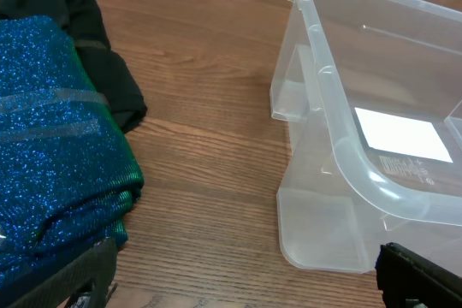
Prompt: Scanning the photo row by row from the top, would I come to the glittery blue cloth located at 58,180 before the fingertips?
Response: yes

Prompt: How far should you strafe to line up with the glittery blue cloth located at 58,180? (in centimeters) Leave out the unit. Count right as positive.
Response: -11

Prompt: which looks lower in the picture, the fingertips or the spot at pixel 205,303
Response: the spot at pixel 205,303

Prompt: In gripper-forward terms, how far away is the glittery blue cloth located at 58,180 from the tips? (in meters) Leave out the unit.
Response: 0.07

